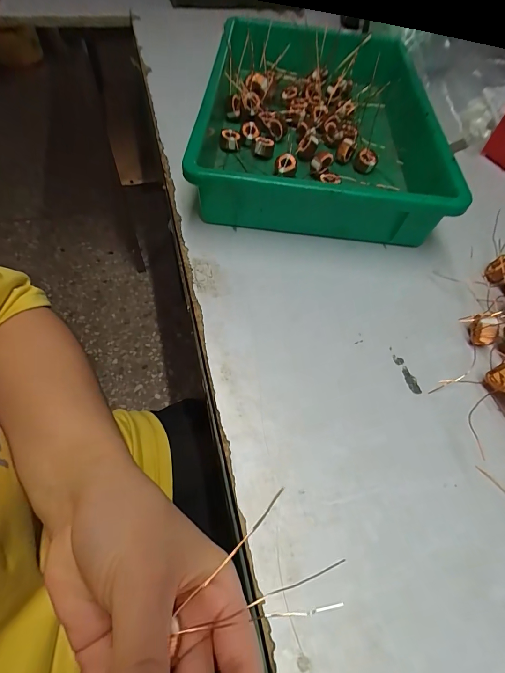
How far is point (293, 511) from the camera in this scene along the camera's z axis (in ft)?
0.672

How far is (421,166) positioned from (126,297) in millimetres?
1000

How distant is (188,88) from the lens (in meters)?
0.517

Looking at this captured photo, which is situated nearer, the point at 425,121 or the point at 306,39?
the point at 425,121

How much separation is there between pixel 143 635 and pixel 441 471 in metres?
0.197

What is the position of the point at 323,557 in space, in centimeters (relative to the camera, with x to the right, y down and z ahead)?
(4.1, 12.8, 19.5)

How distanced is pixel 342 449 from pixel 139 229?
4.559 ft

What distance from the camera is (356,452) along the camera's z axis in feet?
0.742

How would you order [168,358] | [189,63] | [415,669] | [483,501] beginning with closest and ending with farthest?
1. [415,669]
2. [483,501]
3. [189,63]
4. [168,358]

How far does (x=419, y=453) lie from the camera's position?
230mm

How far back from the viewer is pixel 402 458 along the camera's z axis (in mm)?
226

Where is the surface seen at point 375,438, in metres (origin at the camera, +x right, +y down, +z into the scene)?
(0.084, 0.070, 0.232)

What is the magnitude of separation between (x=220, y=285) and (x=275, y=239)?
0.259 feet

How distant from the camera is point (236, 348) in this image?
26.2cm

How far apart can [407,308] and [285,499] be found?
188 mm

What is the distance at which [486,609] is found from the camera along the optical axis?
0.609 feet

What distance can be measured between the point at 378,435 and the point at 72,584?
19.1cm

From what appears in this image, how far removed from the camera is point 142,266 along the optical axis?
1247 mm

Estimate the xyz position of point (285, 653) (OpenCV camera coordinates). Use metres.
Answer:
(0.017, 0.160, 0.170)

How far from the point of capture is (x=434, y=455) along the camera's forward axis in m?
0.230

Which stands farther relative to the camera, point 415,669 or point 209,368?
point 209,368

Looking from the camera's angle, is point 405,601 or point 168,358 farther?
point 168,358

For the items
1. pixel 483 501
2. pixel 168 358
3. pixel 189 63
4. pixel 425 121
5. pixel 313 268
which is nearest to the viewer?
pixel 483 501
